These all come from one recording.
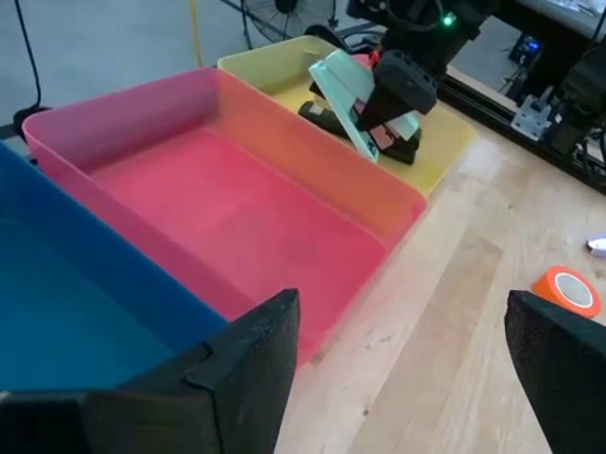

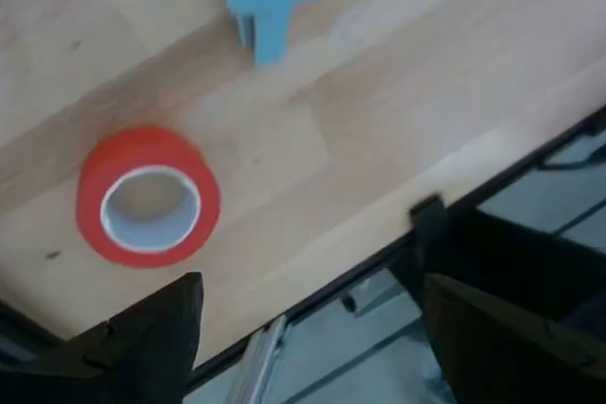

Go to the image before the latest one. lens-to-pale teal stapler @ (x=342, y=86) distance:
16 inches.
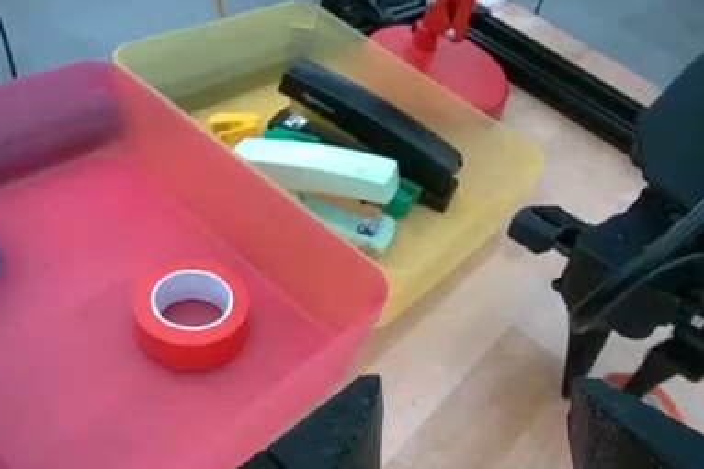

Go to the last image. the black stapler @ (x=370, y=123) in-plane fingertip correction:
Left by 2 inches; up by 1 inch.
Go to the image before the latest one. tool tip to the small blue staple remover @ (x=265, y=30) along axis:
3 inches.
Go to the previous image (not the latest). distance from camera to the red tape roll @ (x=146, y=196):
8 inches.
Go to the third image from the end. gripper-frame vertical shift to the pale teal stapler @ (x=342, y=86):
Up by 2 inches.
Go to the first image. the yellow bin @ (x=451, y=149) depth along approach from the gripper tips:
17 inches.
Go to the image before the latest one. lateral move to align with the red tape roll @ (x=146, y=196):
Left by 3 inches.
